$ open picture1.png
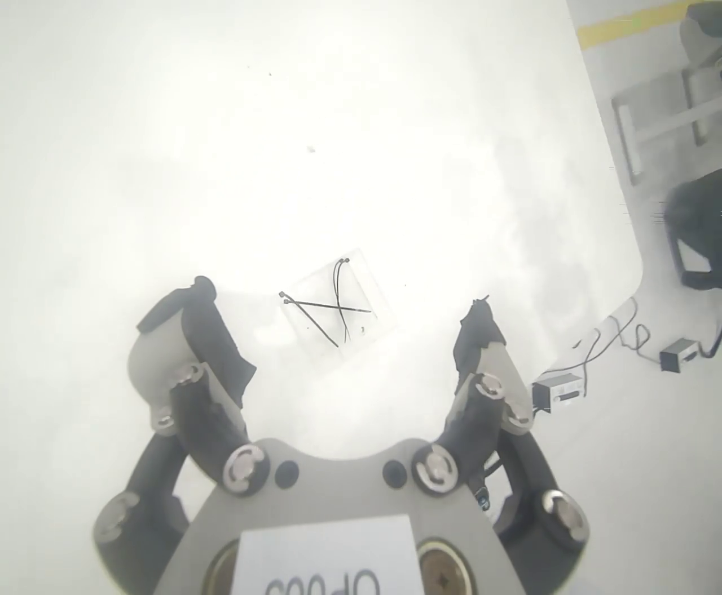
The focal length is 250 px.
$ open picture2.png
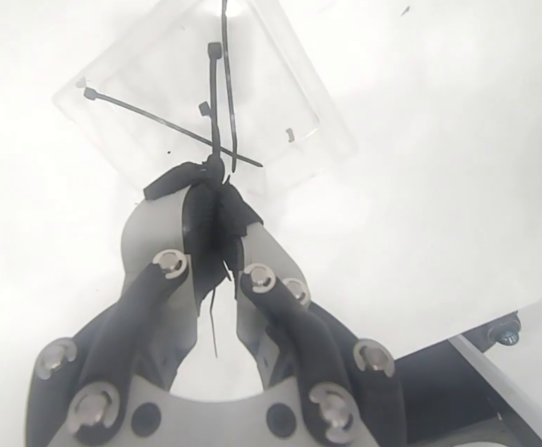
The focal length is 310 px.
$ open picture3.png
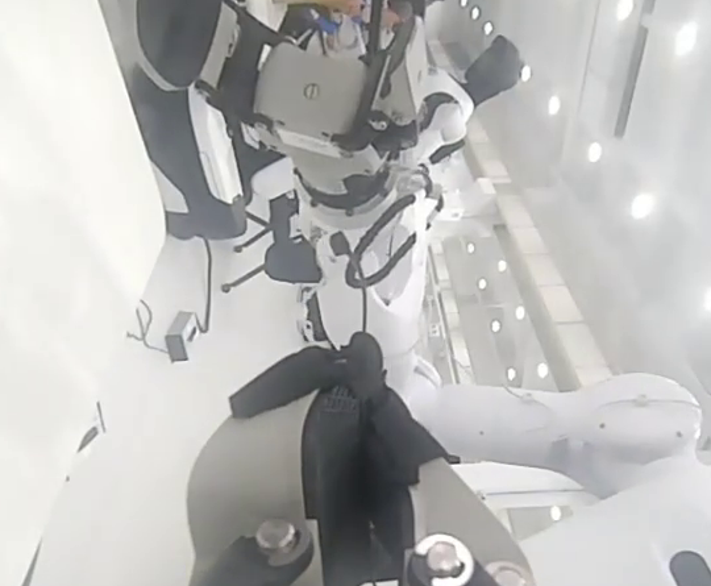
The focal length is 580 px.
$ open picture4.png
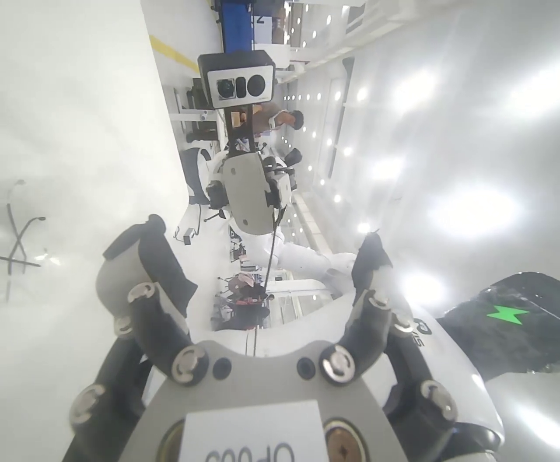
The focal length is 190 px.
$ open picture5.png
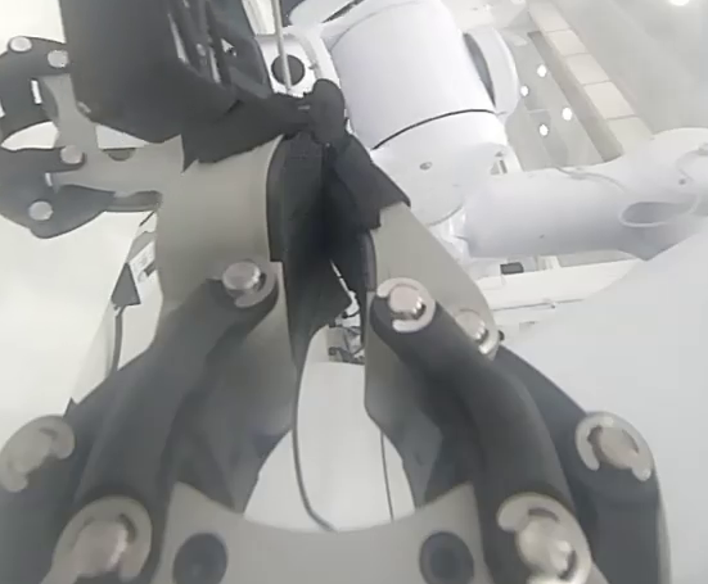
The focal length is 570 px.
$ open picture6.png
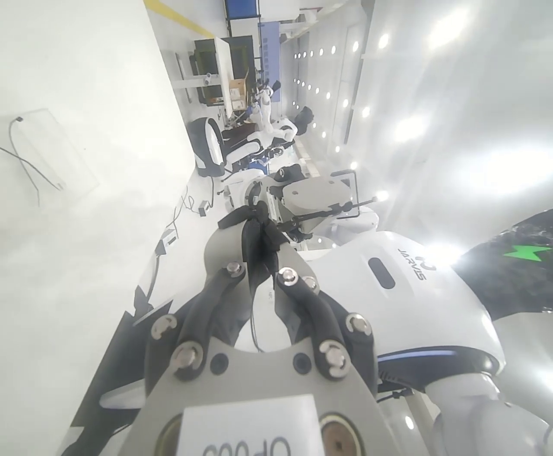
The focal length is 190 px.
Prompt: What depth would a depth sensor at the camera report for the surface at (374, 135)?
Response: approx. 463.2 centimetres

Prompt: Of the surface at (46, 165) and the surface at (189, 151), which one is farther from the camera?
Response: the surface at (189, 151)

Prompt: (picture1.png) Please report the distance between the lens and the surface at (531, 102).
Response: approx. 36.1 centimetres

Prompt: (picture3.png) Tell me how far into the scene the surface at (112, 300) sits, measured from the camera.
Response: approx. 61.4 centimetres

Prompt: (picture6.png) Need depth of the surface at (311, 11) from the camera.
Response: approx. 508.9 centimetres

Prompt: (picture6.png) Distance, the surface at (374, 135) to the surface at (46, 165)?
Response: approx. 566.3 centimetres

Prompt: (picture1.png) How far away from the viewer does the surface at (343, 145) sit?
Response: approx. 28.3 centimetres

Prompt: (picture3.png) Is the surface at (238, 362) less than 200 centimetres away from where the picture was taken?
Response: nope

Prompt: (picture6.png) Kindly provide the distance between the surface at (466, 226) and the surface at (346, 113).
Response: approx. 384.7 centimetres

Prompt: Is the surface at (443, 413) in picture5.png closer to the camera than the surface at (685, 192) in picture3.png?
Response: yep

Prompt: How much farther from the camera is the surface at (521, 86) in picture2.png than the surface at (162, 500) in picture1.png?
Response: 11.3 centimetres

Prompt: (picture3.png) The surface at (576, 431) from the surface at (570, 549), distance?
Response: approx. 14.8 centimetres

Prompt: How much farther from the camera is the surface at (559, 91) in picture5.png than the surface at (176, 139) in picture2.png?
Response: 519.4 centimetres

